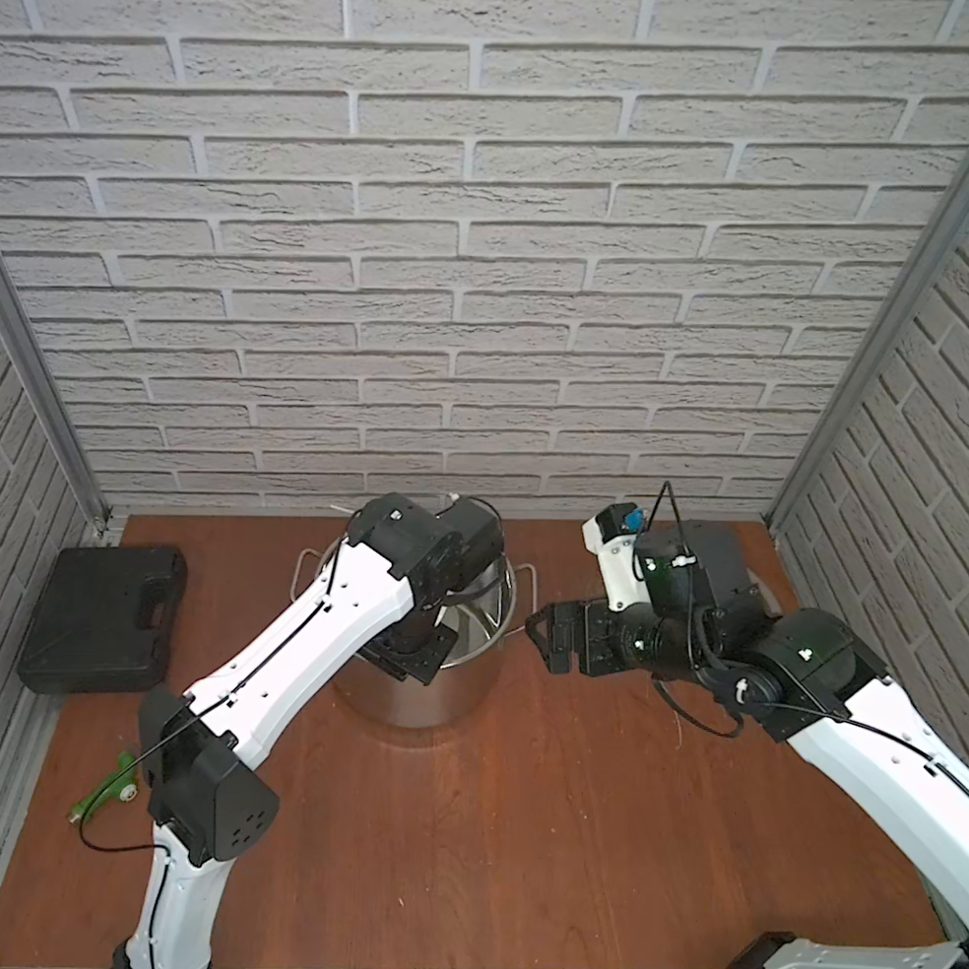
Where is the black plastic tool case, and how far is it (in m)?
(103, 623), 1.012 m
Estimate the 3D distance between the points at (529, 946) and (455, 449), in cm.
72.8
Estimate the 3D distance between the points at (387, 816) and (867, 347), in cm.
92.1
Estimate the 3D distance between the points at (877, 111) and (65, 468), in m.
1.182
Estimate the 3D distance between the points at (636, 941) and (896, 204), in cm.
93.6
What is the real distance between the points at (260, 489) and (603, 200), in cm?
68.7
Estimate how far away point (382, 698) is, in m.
0.981
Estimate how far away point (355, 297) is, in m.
0.973
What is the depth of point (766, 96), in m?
0.783
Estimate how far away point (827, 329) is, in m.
0.999
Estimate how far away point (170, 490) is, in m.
1.238
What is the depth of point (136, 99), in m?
0.785
